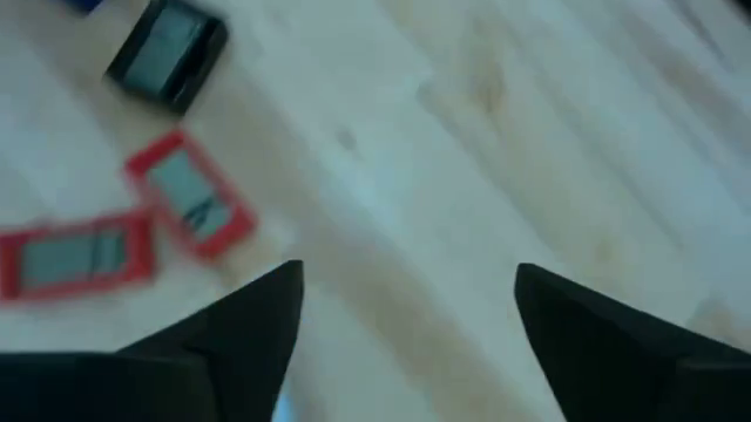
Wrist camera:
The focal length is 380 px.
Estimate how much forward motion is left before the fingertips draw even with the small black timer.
Around 12.4 cm forward.
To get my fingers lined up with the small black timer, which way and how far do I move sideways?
Should be 12.4 cm to the left.
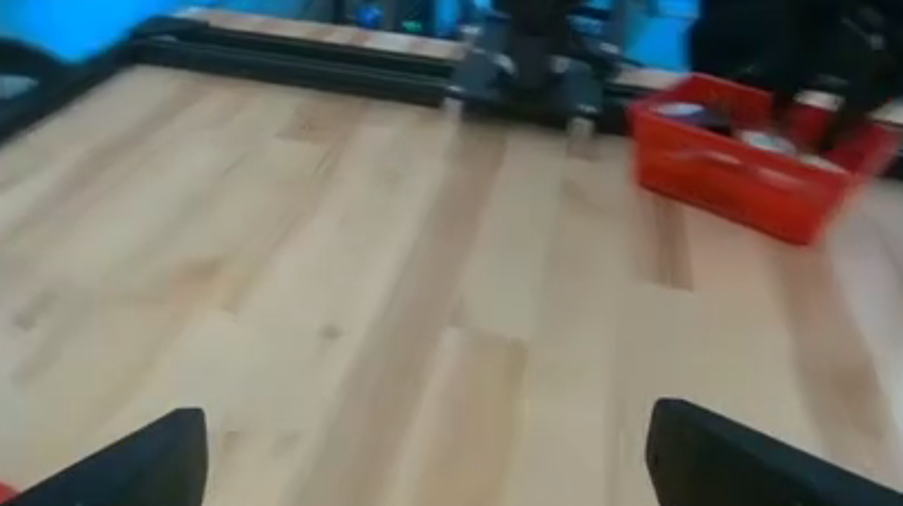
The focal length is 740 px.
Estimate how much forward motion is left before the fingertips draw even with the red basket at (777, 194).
Around 37.0 cm forward.
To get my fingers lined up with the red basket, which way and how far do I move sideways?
Should be 25.0 cm to the right.
